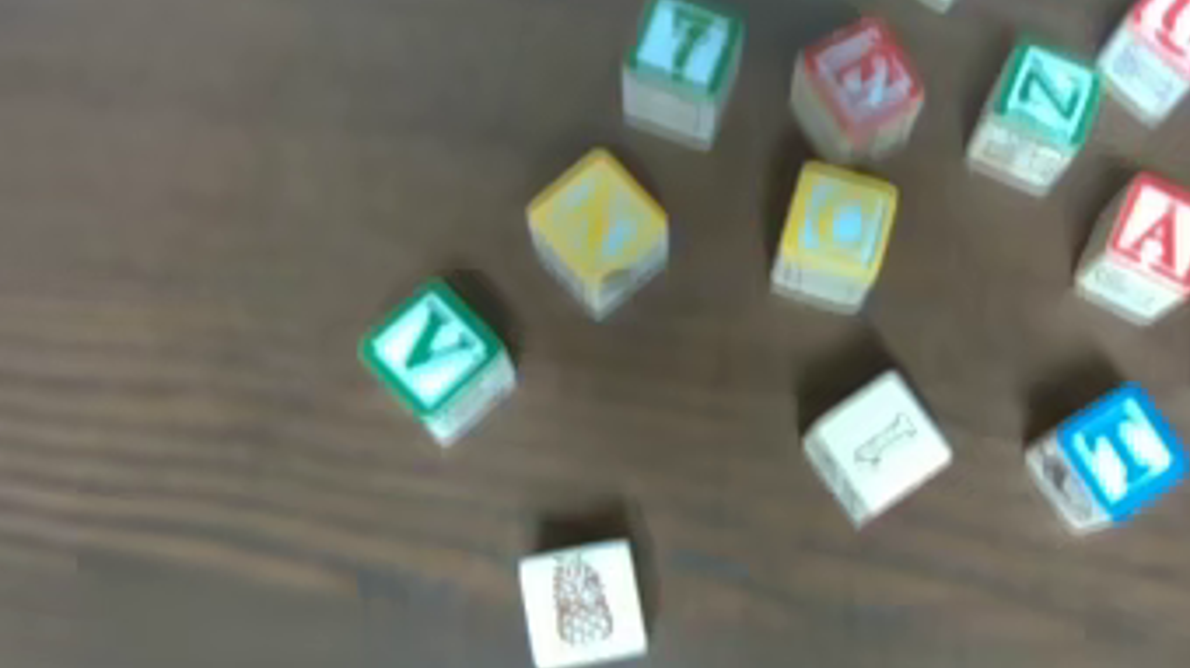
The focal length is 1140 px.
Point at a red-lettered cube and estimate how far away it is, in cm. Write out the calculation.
Pixel: (1156, 229)
Edges: (1118, 313), (1179, 191)
Size in the image = sqrt((1179 - 1118)**2 + (313 - 191)**2) = 136 px
True size ~ 4.2 cm
Depth = focal length * true size / size in the image = 1140 * 4.2 / 136 = 35.2 cm
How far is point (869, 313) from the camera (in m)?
0.363
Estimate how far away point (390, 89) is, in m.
0.363
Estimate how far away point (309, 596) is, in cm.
33.1
